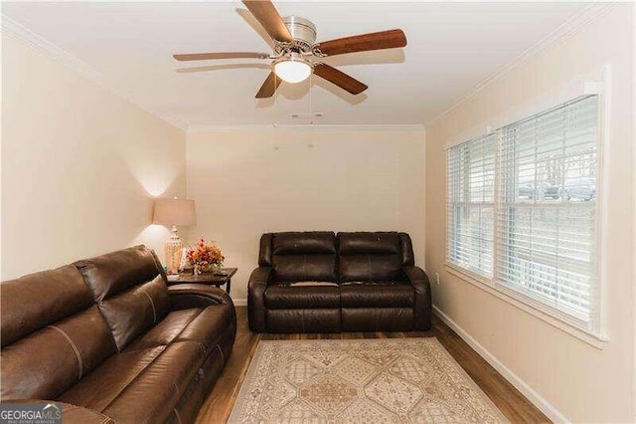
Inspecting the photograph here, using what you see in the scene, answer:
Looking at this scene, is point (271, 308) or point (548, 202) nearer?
point (548, 202)

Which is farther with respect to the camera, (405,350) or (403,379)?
(405,350)

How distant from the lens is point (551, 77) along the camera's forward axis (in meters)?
2.21

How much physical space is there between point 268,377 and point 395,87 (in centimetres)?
279

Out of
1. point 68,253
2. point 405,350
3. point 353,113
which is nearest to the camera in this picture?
point 68,253

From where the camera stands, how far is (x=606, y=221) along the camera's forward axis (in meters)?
1.78

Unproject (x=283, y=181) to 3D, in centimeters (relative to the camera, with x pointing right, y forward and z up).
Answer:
(-49, 471, 43)

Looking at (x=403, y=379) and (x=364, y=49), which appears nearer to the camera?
(x=364, y=49)

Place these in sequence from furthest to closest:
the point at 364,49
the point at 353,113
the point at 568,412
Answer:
the point at 353,113
the point at 568,412
the point at 364,49

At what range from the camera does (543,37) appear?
216cm

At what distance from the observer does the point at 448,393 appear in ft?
8.17

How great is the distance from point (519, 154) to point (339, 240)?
2.33 m

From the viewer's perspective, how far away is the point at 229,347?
9.71ft

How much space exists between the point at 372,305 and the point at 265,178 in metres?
2.26

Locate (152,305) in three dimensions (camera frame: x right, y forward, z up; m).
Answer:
(-1.36, 2.74, -0.76)

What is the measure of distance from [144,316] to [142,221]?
1.25 m

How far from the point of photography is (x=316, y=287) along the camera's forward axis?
12.3 feet

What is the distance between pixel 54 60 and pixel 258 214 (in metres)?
2.82

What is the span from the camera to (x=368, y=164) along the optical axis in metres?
4.71

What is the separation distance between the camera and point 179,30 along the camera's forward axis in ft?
6.84

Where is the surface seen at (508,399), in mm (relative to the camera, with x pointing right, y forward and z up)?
(1375, 2406, -1353)

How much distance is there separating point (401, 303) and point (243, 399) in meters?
1.93

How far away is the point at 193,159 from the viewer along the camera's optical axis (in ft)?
15.4
